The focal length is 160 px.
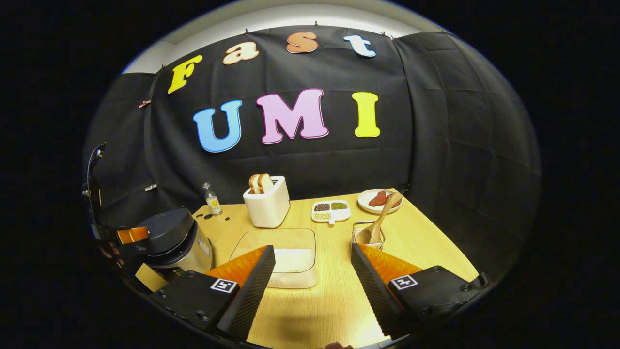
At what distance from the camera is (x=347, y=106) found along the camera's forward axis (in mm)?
763

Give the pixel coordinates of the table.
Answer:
[334, 301]

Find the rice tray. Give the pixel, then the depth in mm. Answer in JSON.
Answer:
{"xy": [283, 257], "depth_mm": 390}

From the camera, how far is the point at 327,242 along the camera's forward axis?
45.1cm

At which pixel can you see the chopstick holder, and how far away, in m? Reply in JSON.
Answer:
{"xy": [357, 236], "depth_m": 0.369}

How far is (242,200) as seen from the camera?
2.773ft

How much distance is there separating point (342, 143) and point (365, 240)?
2.011 feet

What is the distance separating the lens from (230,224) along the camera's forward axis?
0.603 m

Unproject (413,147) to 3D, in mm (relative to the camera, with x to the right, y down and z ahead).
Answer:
(697, -237, 869)

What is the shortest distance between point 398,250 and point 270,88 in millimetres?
966

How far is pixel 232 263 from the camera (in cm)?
9.3

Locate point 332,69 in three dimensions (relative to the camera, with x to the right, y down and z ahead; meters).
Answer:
(0.124, -0.719, 0.687)

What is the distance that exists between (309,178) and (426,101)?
0.955 meters

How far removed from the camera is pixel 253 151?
2.541ft

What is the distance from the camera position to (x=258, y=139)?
0.760 m

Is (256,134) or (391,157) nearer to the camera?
(256,134)

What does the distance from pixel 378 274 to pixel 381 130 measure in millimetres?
926

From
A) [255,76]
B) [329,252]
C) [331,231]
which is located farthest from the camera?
[255,76]

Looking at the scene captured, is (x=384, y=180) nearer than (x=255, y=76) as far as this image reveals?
No

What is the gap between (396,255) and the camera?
331mm
